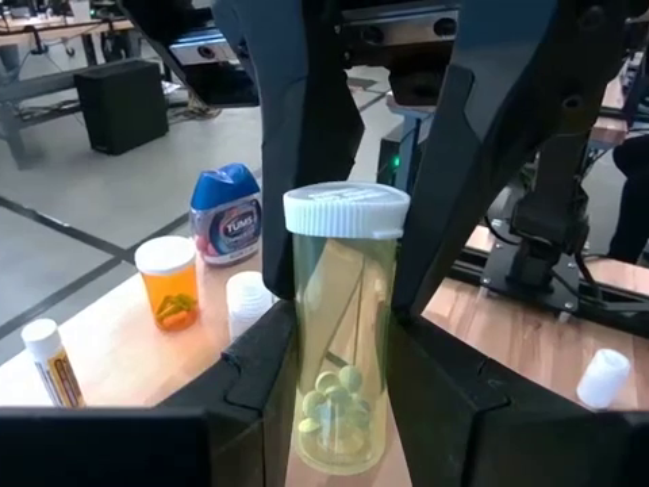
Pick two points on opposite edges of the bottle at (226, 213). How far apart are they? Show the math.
Actual size ~ 9.5 cm
Endpoints: (226, 165), (226, 264)
Size in the image = 264 - 165 = 99 px
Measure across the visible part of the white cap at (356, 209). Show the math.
Actual size ~ 2.6 cm
Endpoints: (284, 207), (405, 211)
Size in the image = sqrt((405 - 284)**2 + (211 - 207)**2) = 121 px
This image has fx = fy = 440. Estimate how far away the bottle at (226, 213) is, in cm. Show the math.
Distance from the camera = focal length * actual size / size in the image = 440 * 9.5 / 99 = 42.2 cm
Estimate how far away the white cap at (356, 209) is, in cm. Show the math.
Distance from the camera = focal length * actual size / size in the image = 440 * 2.6 / 121 = 9.5 cm
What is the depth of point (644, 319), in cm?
55.7
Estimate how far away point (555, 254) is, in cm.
58.7
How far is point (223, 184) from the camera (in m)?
0.397
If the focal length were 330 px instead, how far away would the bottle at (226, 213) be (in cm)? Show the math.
Distance from the camera = focal length * actual size / size in the image = 330 * 9.5 / 99 = 31.7 cm
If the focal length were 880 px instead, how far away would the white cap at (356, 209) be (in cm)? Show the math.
Distance from the camera = focal length * actual size / size in the image = 880 * 2.6 / 121 = 18.9 cm
